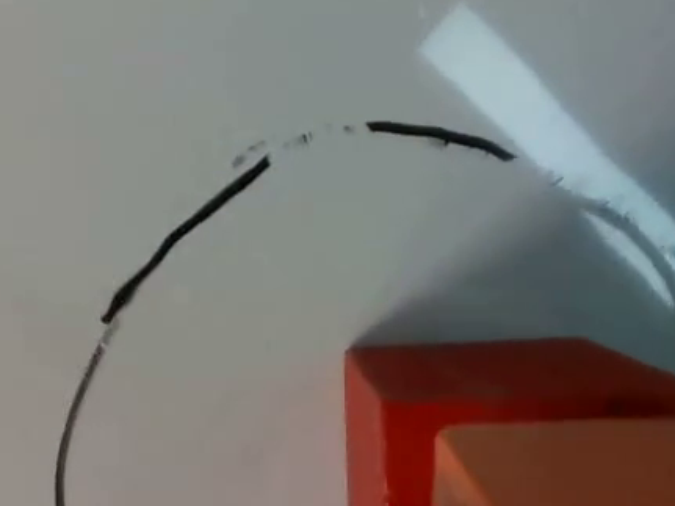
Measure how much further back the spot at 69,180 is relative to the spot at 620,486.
0.089 metres
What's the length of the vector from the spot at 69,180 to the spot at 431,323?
0.077 metres
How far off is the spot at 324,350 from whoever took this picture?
0.192 metres
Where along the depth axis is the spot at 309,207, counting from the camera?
0.191 metres
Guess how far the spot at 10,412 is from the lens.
0.188 metres
